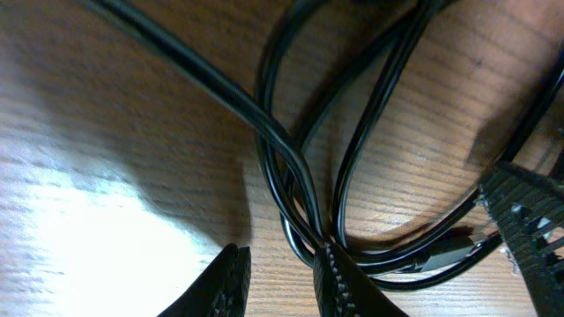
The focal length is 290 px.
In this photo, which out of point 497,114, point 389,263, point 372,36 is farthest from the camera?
point 389,263

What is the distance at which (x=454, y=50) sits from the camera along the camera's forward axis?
8.7 centimetres

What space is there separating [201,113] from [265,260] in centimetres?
6.3

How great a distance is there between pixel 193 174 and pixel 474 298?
20.3 cm

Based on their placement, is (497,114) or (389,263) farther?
(389,263)

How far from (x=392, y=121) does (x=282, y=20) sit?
48 mm

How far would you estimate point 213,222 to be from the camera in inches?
3.62

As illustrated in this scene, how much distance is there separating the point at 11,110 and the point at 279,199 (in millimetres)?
68

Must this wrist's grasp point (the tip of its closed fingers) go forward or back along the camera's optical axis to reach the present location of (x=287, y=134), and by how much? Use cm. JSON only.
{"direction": "back", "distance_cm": 1.7}

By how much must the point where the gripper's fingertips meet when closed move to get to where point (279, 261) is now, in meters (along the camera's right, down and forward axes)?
(-0.001, 0.006, 0.016)

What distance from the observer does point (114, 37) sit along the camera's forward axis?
6.0 centimetres

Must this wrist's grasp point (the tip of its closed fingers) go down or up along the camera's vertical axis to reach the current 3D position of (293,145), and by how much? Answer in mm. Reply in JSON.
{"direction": "up", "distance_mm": 37}

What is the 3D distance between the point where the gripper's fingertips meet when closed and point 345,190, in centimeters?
3.2

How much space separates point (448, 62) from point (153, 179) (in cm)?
9.4

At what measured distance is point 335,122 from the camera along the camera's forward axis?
0.087m

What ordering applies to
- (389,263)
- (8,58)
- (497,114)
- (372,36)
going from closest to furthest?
1. (8,58)
2. (372,36)
3. (497,114)
4. (389,263)

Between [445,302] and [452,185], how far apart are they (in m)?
0.100

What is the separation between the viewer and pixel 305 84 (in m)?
0.078

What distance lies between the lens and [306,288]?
0.125m

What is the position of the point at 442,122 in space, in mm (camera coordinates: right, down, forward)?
(56, -13, 100)

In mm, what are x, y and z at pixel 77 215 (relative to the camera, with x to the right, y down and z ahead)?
(-57, 15, 77)

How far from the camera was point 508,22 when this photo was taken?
0.087 m

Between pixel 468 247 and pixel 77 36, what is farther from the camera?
pixel 468 247

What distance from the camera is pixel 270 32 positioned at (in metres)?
0.069

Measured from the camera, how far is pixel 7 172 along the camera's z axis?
0.067 m

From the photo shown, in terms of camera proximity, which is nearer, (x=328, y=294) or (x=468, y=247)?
(x=328, y=294)

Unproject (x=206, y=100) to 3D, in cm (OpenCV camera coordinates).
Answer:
(-2.0, -1.5, 7.2)
